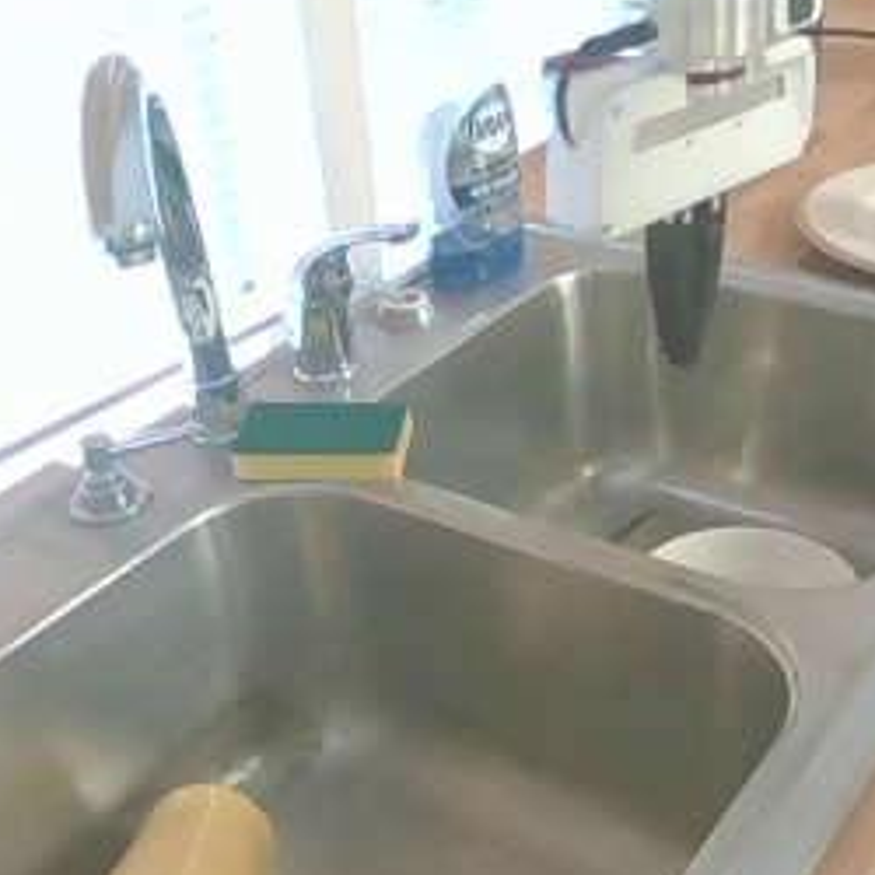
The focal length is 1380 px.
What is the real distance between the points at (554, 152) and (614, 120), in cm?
3.4
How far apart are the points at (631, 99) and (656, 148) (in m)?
0.04
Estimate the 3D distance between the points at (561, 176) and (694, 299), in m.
0.13
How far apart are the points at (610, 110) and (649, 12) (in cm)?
5.9
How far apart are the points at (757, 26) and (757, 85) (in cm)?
6.7
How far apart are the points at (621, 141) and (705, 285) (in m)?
0.13
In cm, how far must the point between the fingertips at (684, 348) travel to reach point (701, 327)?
1.9
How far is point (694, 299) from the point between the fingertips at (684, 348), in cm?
3.7
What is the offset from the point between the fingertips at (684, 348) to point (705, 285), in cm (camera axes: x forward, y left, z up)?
-2.3, -1.0, 3.3
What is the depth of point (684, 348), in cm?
78.8
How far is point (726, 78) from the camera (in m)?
0.70
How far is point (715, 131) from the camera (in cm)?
73.0
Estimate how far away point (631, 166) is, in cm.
68.3
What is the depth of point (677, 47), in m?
0.68
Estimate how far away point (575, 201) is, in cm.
67.7
